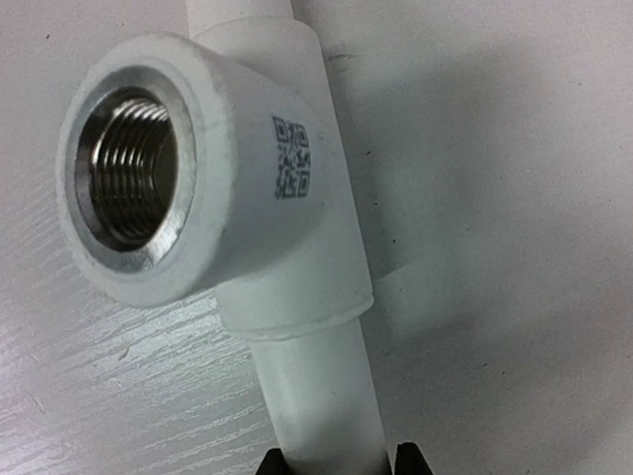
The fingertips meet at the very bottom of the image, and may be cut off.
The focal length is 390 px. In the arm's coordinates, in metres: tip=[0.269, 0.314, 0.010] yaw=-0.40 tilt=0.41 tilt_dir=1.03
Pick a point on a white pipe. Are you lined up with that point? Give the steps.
White pipe: at (325, 411)
Going straight down, the gripper lands at: (352, 460)
Gap right in the image ≈ -0.006 m
Gap up in the image ≈ 0.020 m
Image right, in the arm's axes = (cos(yaw), sin(yaw)) = (cos(-0.40), sin(-0.40)) = (0.921, -0.389)
Image up, in the arm's axes = (-sin(yaw), cos(yaw)) = (0.389, 0.921)
Move = gap right × image right + gap up × image up = -0.006 × (0.921, -0.389) + 0.020 × (0.389, 0.921) = (0.002, 0.021) m
New position = tip + move = (0.269, 0.314) + (0.002, 0.021) = (0.271, 0.335) m
Distance to move = √(0.002² + 0.021²) = 0.021 m
Lined up (within 0.02 m)? 0.021 ≥ 0.02, so no
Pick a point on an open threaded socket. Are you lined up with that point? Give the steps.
Open threaded socket: at (129, 171)
Going straight down, the gripper lands at: (352, 460)
Gap right in the image ≈ -0.038 m
Gap up in the image ≈ 0.067 m
Image right, in the arm's axes = (cos(yaw), sin(yaw)) = (cos(-0.40), sin(-0.40)) = (0.921, -0.389)
Image up, in the arm's axes = (-sin(yaw), cos(yaw)) = (0.389, 0.921)
Move = gap right × image right + gap up × image up = -0.038 × (0.921, -0.389) + 0.067 × (0.389, 0.921) = (-0.009, 0.076) m
New position = tip + move = (0.269, 0.314) + (-0.009, 0.076) = (0.260, 0.390) m
Distance to move = √((-0.009)² + 0.076²) = 0.077 m
Lined up (within 0.02 m)? 0.077 ≥ 0.02, so no
